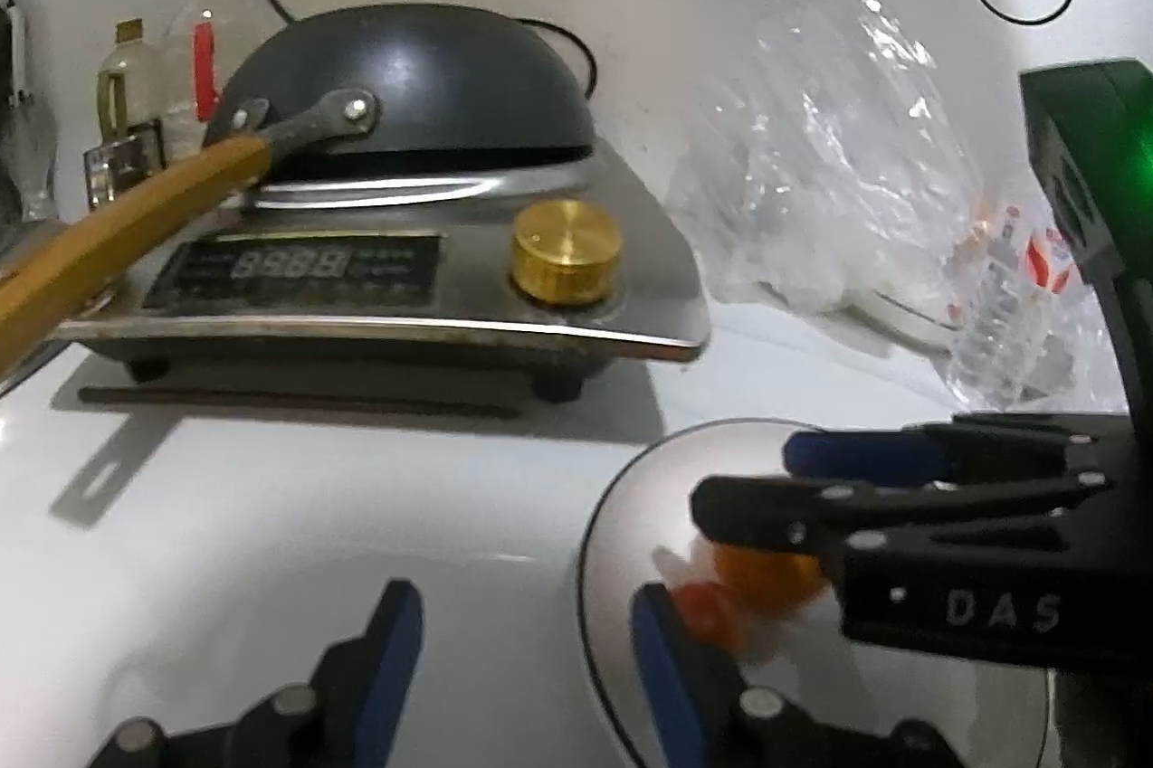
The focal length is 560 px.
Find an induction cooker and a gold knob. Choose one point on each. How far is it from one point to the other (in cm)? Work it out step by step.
Induction cooker: at (382, 300), depth ≈ 19.0 cm
Gold knob: at (566, 249), depth ≈ 17.5 cm
Offset across the image ≈ 6.6 cm
Depth offset = 19.0 − 17.5 = 1.5 cm
Straight-line distance = √(offset across the image² + depth offset²) = √(6.6² + 1.5²) = 6.8 cm
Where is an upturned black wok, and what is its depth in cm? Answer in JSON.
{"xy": [407, 87], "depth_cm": 25.4}
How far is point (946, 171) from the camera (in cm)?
22.8
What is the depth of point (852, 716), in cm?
13.7
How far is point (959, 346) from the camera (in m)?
0.309
